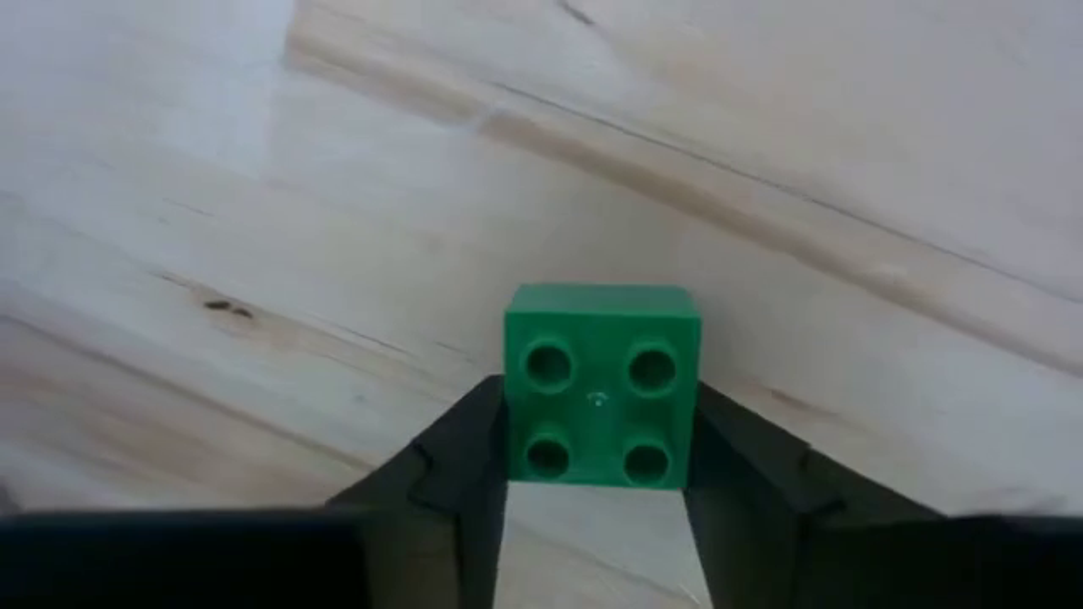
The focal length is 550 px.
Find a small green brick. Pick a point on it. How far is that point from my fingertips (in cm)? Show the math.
Where the fingertips would meet: at (595, 400), depth: about 10.9 cm
Small green brick: at (601, 388), depth: about 8.8 cm
Forward = object depth - fingertip depth = 8.8 - 10.9 = -2.1 cm
Right of the fingertips: about -0.1 cm
Down from the fingertips: about -0.5 cm
Straight-line distance = sqrt(forward^2 + right^2 + down^2) = sqrt((-2.1)^2 + (-0.1)^2 + (-0.5)^2) = 2.2 cm
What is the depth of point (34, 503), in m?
0.138
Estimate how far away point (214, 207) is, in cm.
11.1
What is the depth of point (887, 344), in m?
0.100
